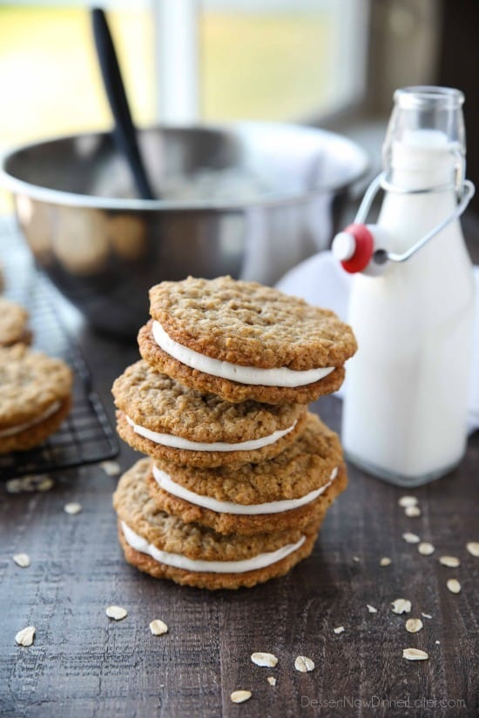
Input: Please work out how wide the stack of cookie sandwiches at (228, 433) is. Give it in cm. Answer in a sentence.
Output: The width of the stack of cookie sandwiches at (228, 433) is 9.1 cm.
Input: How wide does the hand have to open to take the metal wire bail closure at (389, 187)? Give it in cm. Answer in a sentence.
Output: In reality, the metal wire bail closure at (389, 187) is 3.8 cm wide.
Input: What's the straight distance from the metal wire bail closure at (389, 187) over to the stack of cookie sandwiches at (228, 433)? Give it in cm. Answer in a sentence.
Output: The segment joining the metal wire bail closure at (389, 187) and the stack of cookie sandwiches at (228, 433) has a length of 15.0 cm.
